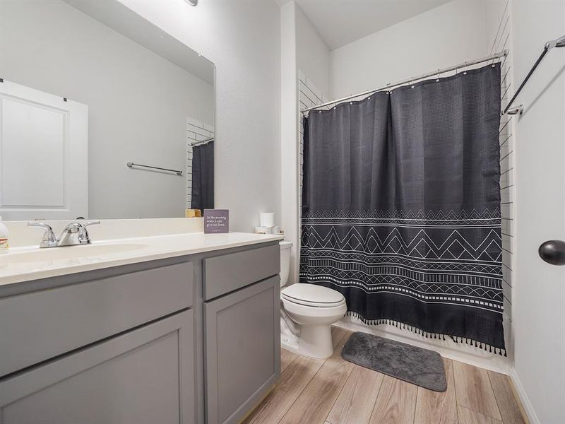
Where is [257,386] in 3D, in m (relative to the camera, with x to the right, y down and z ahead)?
(-0.12, 0.82, 1.12)

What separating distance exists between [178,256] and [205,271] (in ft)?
0.43

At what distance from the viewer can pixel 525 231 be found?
1180mm

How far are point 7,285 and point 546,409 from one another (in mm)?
1774

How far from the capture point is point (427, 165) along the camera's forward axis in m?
1.59

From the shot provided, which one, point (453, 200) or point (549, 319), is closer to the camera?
point (549, 319)

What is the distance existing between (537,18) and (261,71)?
1570 mm

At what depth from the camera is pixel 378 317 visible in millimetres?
1764

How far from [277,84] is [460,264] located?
6.38ft

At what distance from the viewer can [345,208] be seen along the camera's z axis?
1909 millimetres

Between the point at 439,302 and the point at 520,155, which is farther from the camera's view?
the point at 439,302

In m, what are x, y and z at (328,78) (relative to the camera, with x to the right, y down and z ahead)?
(0.51, -1.48, 2.66)

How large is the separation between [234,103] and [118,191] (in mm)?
953

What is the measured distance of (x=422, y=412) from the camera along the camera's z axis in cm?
116

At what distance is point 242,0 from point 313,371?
258 centimetres

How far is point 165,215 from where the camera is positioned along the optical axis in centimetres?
132

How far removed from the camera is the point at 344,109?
194 cm

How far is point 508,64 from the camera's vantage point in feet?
4.57

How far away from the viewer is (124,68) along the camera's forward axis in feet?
3.83

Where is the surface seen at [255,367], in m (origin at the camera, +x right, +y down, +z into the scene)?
(-0.13, 0.72, 1.11)

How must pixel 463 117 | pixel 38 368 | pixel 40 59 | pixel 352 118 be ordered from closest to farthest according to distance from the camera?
pixel 38 368, pixel 40 59, pixel 463 117, pixel 352 118

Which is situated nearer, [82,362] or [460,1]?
[82,362]

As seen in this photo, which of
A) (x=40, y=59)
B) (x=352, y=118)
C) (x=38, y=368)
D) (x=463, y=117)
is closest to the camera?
(x=38, y=368)
